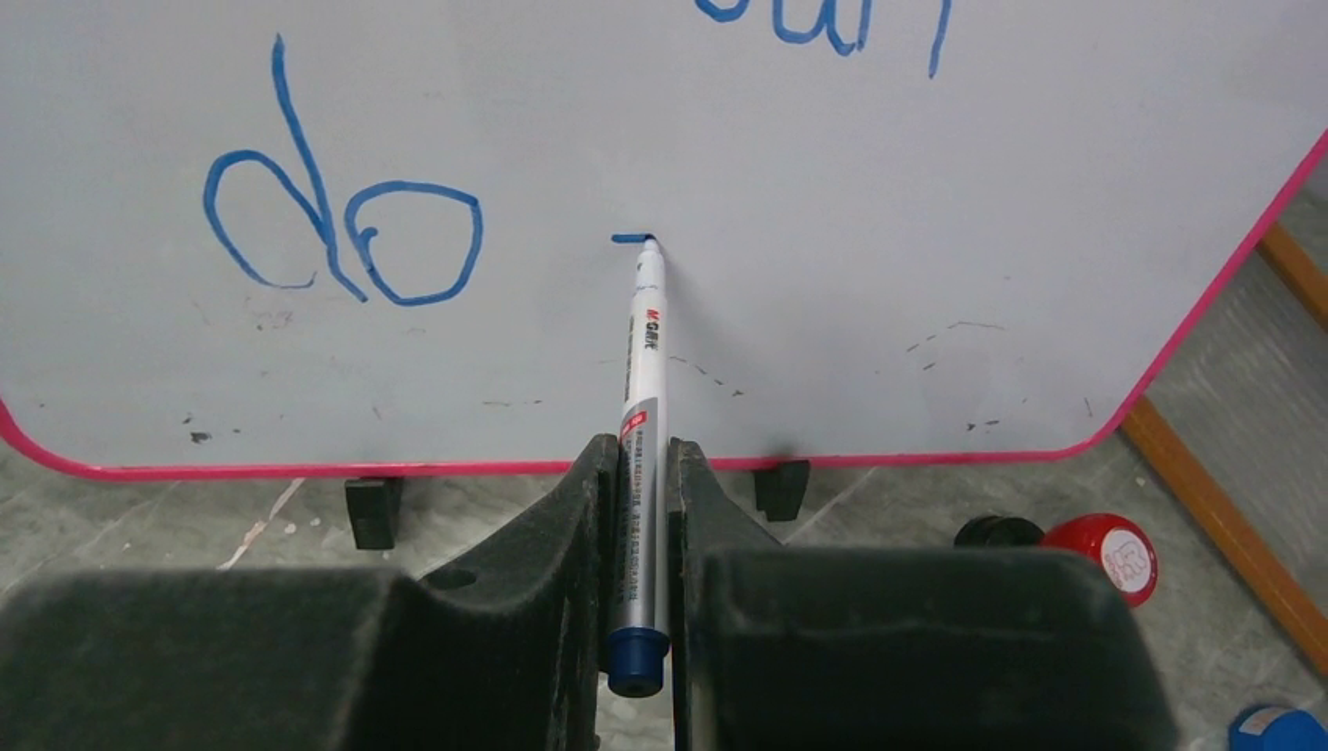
Operator: Would moving the blue curve near (362, 235) rightward in the camera view bring it horizontally closer to the red cap near (1100, 535)?
A. no
B. yes
Robot: B
Operator: Viewing this image upside down (turned, not mirrored), which side of the blue curve near (362, 235) is the blue marker cap near (638, 645) on, right or left?
A. left
B. right
Robot: A
Operator: Tearing strips off a print of this image starting at its bottom, which of the blue marker cap near (638, 645) or the blue curve near (362, 235) is torn away first?
A. the blue marker cap
B. the blue curve
Robot: A
Operator: If someone looks at this photo as it is, which side, right or left, should they search for the red cap near (1100, 535)?
A. left
B. right
Robot: B
Operator: If a depth cutoff kept only the closer of the blue marker cap near (638, 645) and the blue curve near (362, 235), would the blue marker cap near (638, 645) be cut out?
A. yes
B. no
Robot: B
Operator: If someone denied that the blue marker cap near (638, 645) is nearer the camera than the blue curve near (362, 235), would they be right or wrong?
A. right
B. wrong
Robot: B
